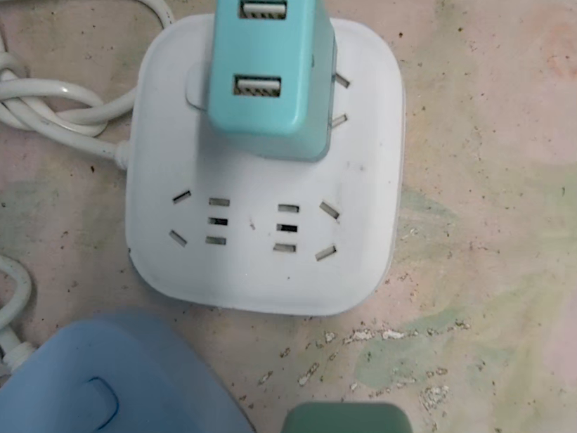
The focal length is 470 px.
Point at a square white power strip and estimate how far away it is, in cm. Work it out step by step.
Position in the image: (247, 232)
Endpoints: (132, 151), (401, 173)
Size in pixels = √((401 - 132)² + (173 - 151)²) = 270 px
Real size ≈ 9.5 cm
Depth = focal length × real size / size in pixels = 470 × 9.5 / 270 = 16.5 cm
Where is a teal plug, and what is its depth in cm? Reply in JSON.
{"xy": [271, 74], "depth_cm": 11.7}
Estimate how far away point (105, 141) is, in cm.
18.4
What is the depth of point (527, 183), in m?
0.180
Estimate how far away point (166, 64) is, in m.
0.167
